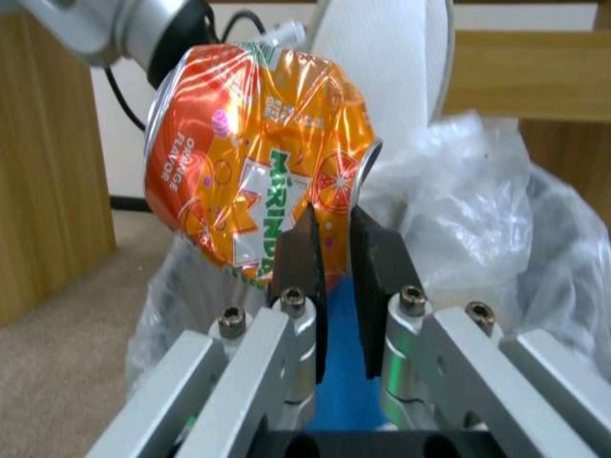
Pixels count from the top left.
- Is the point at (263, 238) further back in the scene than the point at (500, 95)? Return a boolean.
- False
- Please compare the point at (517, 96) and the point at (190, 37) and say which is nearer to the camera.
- The point at (190, 37).
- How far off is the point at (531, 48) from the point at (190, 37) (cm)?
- 47.1cm.
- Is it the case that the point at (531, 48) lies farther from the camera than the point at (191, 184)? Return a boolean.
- True
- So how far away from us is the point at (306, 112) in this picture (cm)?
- 13.6cm.
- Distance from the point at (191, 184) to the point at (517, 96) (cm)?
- 51.1cm.
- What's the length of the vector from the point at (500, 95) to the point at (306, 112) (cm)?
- 45.5cm.
